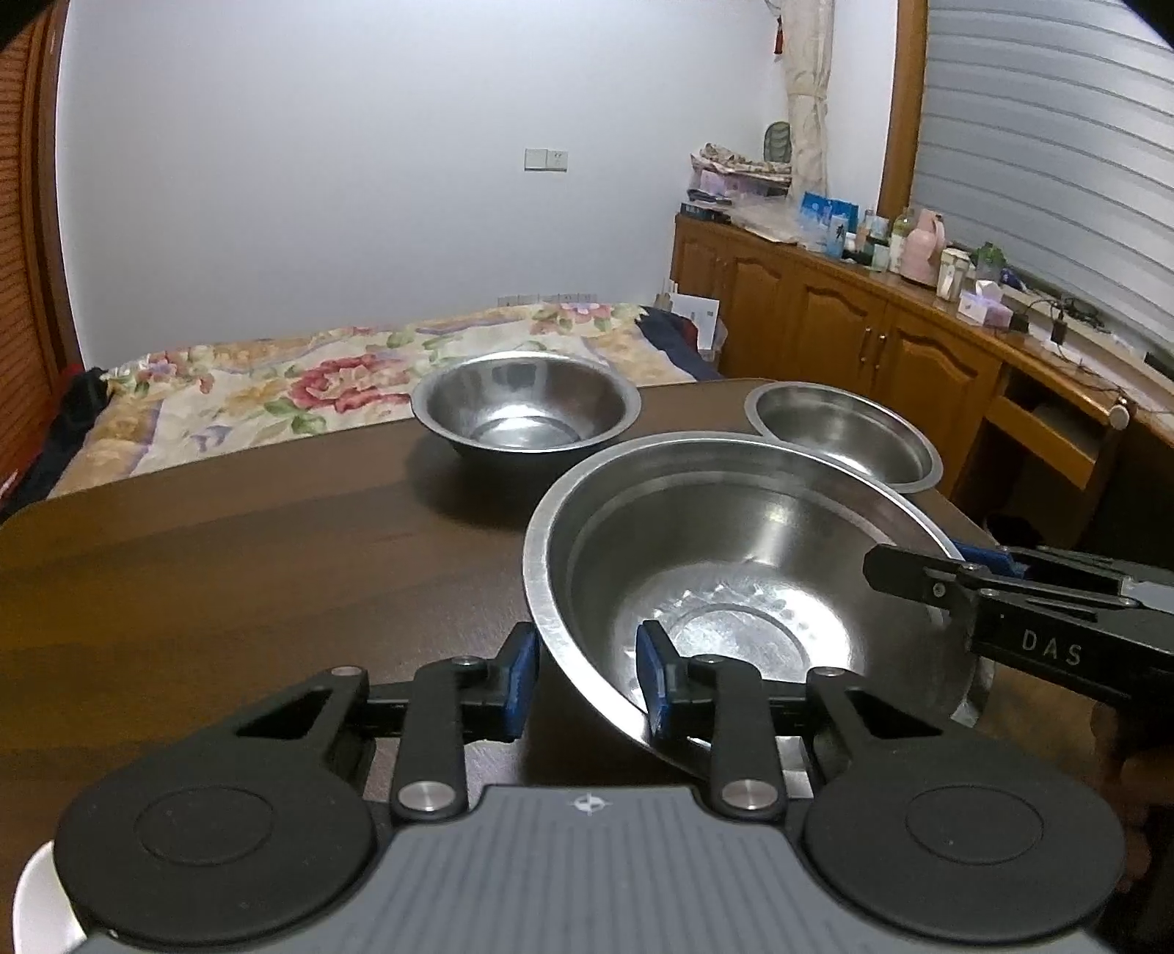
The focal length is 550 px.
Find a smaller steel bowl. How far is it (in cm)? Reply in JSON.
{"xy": [536, 409], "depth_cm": 33.6}
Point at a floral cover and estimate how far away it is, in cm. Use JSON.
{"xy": [197, 402], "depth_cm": 84.9}
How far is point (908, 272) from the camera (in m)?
1.281
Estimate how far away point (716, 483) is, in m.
0.234
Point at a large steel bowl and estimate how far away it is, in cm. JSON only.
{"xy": [739, 541], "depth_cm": 23.5}
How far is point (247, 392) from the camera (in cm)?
90.9
